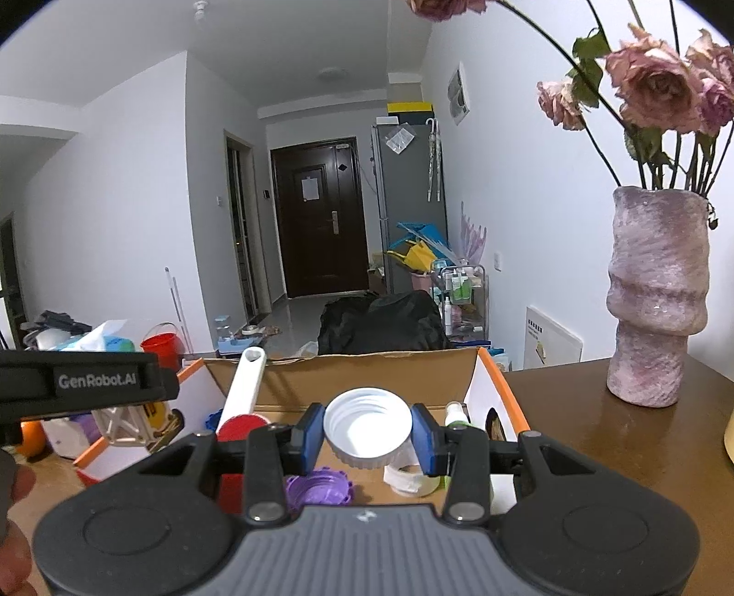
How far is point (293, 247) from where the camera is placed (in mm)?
4451

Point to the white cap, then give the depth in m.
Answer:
(368, 427), 0.138 m

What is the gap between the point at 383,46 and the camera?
2404 mm

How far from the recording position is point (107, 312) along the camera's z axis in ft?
7.933

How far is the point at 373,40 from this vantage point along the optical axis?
2275 mm

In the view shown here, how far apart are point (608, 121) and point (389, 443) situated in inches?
34.98

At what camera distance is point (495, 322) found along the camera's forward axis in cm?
171.1

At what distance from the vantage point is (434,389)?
35.7 centimetres

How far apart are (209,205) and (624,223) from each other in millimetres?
2991

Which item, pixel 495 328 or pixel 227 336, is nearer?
pixel 495 328

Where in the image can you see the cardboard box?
(496, 380)

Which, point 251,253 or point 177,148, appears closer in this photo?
point 177,148

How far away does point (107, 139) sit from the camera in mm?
1965

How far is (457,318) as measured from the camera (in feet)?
5.973

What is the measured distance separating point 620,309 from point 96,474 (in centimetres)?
52.2

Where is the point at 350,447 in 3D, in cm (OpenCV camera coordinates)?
(-0.7, 4.6, 12.8)

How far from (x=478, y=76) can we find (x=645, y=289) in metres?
1.637

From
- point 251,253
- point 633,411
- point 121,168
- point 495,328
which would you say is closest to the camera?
point 633,411

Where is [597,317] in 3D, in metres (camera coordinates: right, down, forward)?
(0.626, -0.039, 0.782)
